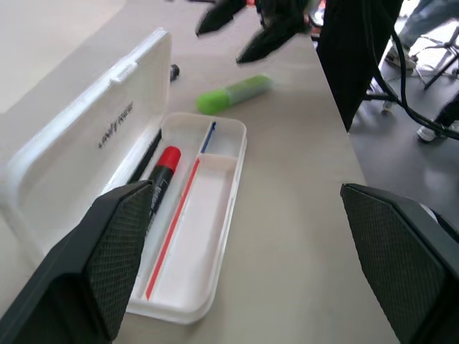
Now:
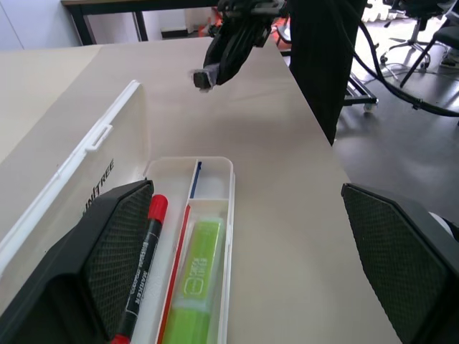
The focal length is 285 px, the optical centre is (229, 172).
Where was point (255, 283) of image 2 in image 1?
[252, 237]
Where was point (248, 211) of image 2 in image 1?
[255, 173]
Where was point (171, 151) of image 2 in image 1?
[188, 108]
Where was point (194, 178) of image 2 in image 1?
[207, 136]
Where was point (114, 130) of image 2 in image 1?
[138, 69]
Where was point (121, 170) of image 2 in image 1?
[138, 116]
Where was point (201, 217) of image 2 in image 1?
[209, 171]
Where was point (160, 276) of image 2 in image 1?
[163, 218]
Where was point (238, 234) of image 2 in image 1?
[242, 192]
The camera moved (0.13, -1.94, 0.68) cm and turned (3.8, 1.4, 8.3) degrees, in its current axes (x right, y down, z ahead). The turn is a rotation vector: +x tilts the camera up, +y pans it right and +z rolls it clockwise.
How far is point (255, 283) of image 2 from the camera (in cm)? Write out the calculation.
In image 1: (252, 237)
Lens distortion: small
Corrected for the turn = (252, 237) rotated by (-3.8, -1.4, -8.3) degrees = (256, 253)
Parallax in y = 253 - 283 = -30 px
Pixels from centre = 253 - 172 = 81 px
Depth = (focal length * move down - pixels from centre * move ahead) / parallax = (285 * (-1.94) - 81 * 0.68) / (-30) = (-552.9 - 55.08) / (-30) = -607.98 / (-30) = 20.3 cm
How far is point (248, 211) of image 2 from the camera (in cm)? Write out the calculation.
In image 1: (255, 173)
Lens distortion: small
Corrected for the turn = (255, 173) rotated by (-3.8, -1.4, -8.3) degrees = (249, 189)
Parallax in y = 189 - 211 = -22 px
Pixels from centre = 189 - 172 = 17 px
Depth = (focal length * move down - pixels from centre * move ahead) / parallax = (285 * (-1.94) - 17 * 0.68) / (-22) = (-552.9 - 11.56) / (-22) = -564.46 / (-22) = 25.7 cm
